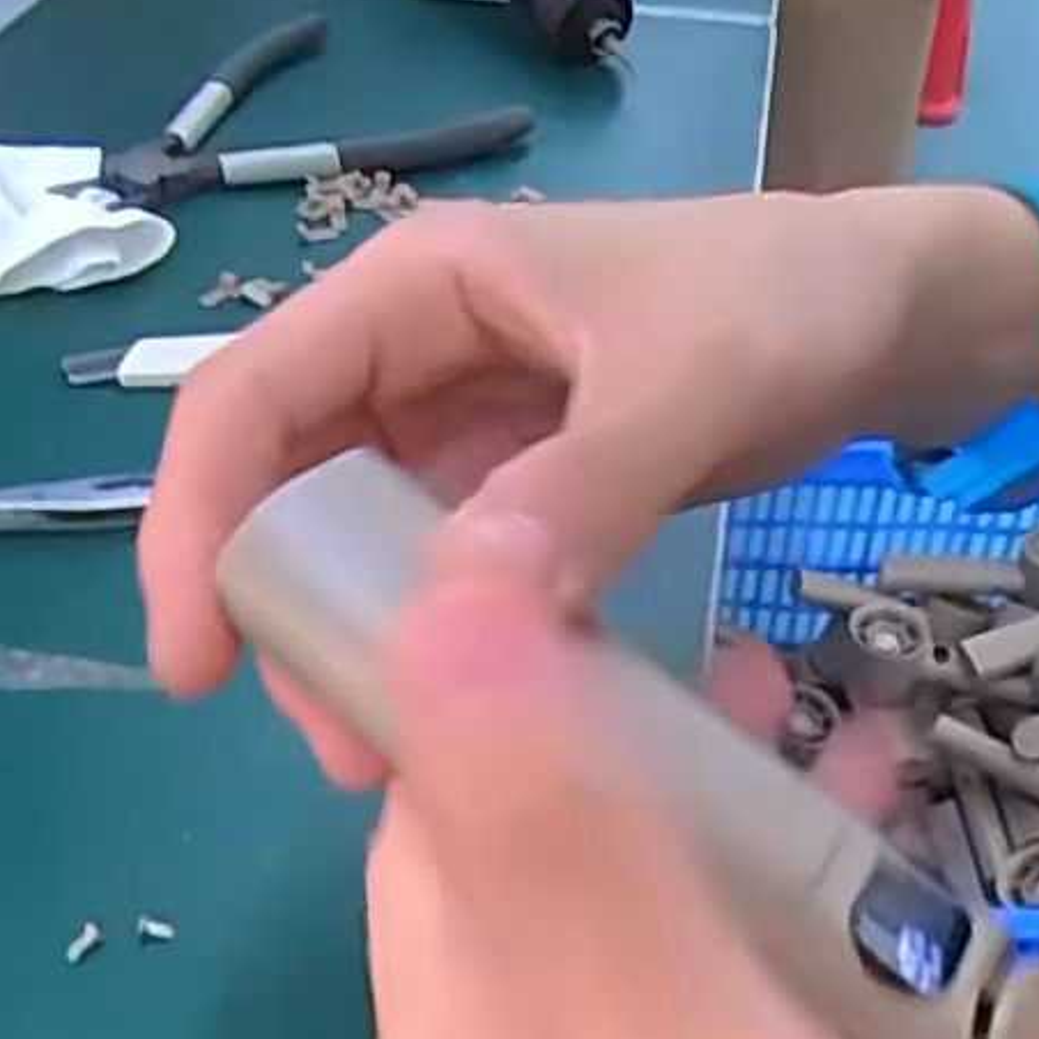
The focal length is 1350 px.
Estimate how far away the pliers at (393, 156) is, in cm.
45.8
